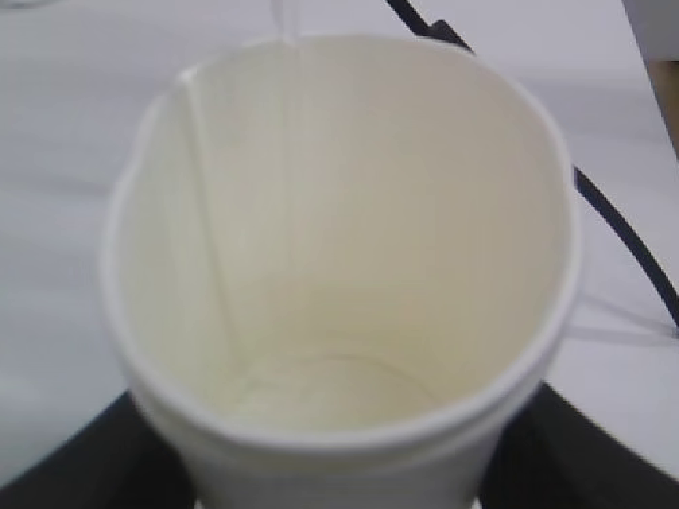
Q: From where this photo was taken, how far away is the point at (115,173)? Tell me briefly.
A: The point at (115,173) sits about 304mm away.
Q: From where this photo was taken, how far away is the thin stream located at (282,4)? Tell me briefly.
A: The thin stream located at (282,4) sits about 419mm away.
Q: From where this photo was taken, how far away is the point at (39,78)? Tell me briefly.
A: The point at (39,78) sits about 356mm away.
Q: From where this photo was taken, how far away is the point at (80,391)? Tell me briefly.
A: The point at (80,391) sits about 226mm away.
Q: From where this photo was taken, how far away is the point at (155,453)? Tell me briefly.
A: The point at (155,453) sits about 91mm away.
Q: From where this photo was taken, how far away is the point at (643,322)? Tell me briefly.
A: The point at (643,322) sits about 261mm away.
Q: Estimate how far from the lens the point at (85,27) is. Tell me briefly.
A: Its depth is about 397mm.
